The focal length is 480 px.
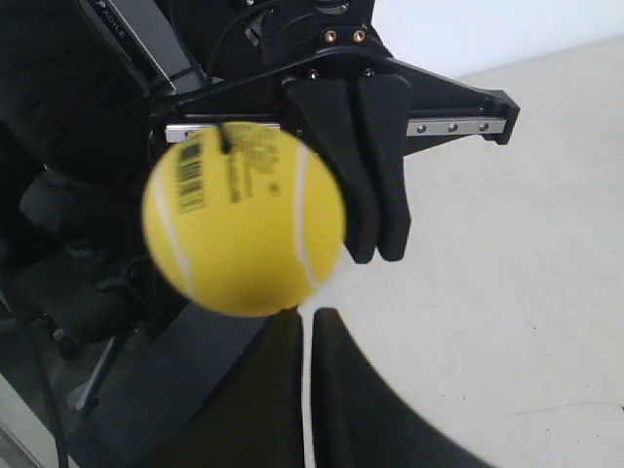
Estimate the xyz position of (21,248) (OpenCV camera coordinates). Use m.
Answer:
(-0.758, 0.091, 1.274)

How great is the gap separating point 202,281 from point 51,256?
1260mm

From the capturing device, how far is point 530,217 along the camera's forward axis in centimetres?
49.9

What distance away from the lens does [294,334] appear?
9.9 cm

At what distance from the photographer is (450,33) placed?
0.831 metres

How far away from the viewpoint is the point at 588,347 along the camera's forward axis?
35.6 centimetres

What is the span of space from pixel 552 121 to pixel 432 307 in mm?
388

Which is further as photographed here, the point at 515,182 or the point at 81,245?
the point at 81,245

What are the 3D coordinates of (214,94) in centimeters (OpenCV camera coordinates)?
(-4.0, -4.9, 19.8)

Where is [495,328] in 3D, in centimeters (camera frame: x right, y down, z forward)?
(14.9, 9.2, 39.0)

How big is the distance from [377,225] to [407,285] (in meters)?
0.312

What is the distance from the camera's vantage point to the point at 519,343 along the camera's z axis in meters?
0.372

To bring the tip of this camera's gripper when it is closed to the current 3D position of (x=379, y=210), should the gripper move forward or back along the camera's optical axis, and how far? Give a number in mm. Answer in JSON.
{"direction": "forward", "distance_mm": 40}

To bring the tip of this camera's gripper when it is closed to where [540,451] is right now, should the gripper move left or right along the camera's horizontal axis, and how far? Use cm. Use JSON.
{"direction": "right", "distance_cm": 14.3}

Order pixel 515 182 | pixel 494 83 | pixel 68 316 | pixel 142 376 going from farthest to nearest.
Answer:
pixel 68 316
pixel 494 83
pixel 515 182
pixel 142 376

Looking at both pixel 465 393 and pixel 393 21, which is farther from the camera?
pixel 393 21

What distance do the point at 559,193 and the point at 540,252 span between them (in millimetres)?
106

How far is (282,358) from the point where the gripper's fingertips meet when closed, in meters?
0.031

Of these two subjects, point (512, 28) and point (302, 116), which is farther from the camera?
point (512, 28)

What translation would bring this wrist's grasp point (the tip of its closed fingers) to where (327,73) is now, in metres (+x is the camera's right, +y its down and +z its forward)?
(0.007, -0.088, 0.073)

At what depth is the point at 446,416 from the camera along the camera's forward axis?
1.100ft

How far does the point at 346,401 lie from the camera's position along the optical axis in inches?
3.00

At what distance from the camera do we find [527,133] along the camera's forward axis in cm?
65.3

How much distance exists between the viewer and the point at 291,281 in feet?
0.394

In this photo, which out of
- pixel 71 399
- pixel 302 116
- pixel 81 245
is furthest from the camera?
pixel 71 399

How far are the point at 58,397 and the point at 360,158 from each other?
4.984 feet

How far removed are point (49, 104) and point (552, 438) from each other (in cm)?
65.5
